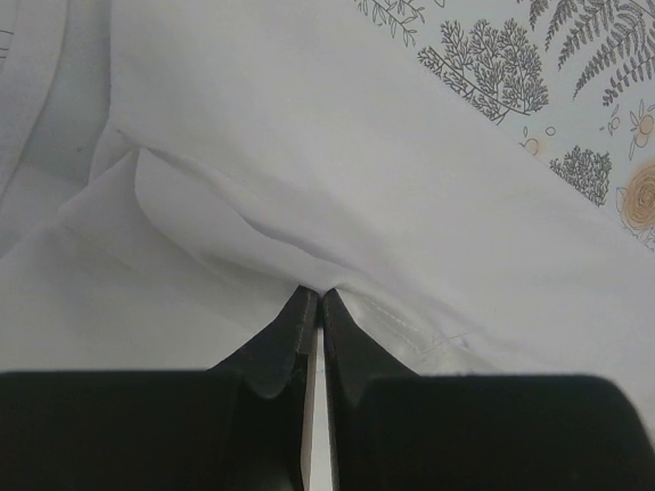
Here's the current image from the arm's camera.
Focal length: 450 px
The spot at <98, 227> appears at a camera distance of 16 centimeters.
By my estimate, the spot at <29, 90> is 15 centimeters from the camera.
The z-distance from the camera to the spot at <653, 464> is 3 centimeters.
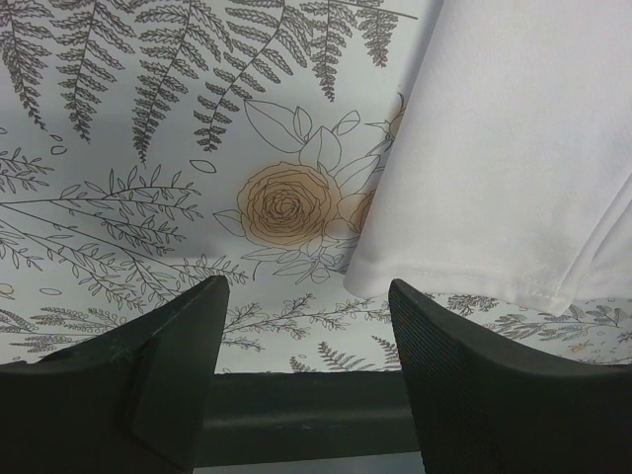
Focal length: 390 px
The spot at <442, 201> appears at a camera distance of 16 centimeters.
By my estimate, the spot at <607, 354> is 27 centimeters from the camera.
The z-distance from the camera to the spot at <457, 101> is 13 centimeters.
